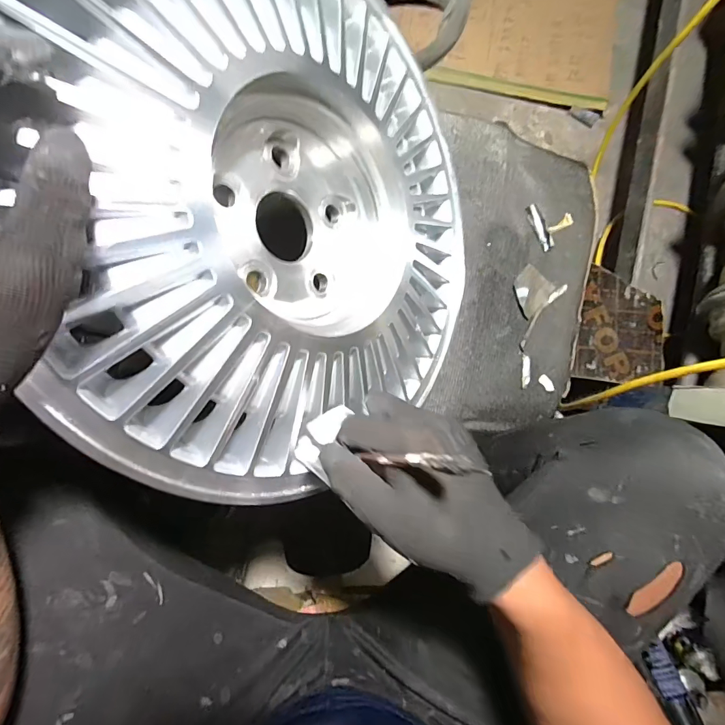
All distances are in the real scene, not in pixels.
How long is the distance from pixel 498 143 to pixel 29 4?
0.617m

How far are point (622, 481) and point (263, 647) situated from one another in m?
0.362

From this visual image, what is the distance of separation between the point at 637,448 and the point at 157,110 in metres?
0.393

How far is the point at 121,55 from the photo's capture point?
207mm

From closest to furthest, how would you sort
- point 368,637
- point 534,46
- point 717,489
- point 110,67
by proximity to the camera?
point 110,67 → point 717,489 → point 368,637 → point 534,46

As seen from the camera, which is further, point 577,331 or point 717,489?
point 577,331

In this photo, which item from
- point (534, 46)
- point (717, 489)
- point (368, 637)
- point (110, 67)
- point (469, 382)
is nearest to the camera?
point (110, 67)

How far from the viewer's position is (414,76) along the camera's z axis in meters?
0.390

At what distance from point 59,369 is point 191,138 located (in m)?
0.144

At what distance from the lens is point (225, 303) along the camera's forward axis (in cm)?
24.3

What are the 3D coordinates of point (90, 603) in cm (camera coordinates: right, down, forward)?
(-19.3, 17.1, 27.9)

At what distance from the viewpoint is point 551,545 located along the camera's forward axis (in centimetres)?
33.1

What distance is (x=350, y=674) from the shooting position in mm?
391

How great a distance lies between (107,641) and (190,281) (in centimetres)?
26.8

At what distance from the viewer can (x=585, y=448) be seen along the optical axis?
1.137 feet

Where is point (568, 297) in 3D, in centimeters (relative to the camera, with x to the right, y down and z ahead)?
(32.6, -10.3, 62.9)

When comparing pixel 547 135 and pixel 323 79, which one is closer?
pixel 323 79

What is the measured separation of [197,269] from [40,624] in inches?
9.95

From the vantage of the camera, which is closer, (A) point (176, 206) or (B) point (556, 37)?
(A) point (176, 206)

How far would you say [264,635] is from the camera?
0.400m

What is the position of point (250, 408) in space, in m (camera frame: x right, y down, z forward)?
(-0.080, 0.033, 0.282)

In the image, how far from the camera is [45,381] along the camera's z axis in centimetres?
19.1

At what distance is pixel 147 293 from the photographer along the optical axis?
8.82 inches
